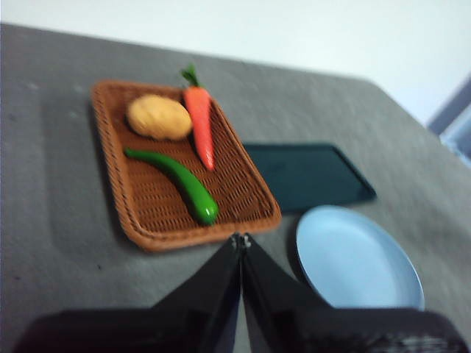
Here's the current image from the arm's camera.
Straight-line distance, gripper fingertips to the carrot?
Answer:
about 39.9 centimeters
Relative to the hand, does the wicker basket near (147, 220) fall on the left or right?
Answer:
left
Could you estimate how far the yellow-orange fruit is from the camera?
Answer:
about 47.3 centimeters
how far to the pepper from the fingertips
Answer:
about 29.8 centimeters
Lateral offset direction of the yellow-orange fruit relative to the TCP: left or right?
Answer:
left
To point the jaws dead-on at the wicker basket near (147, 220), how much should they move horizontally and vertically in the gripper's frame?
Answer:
left 11.2 centimeters, then down 11.7 centimeters
